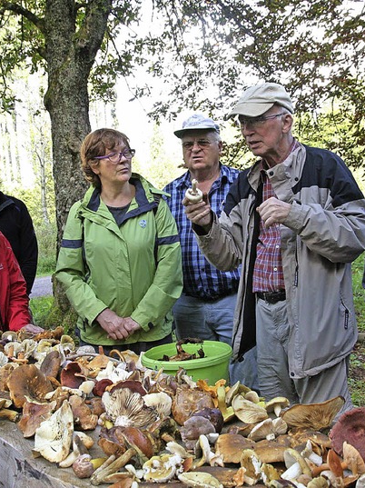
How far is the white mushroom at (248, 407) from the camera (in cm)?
154.7
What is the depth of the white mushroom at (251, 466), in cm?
122.0
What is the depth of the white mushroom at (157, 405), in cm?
156.2
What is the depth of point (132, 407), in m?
1.542
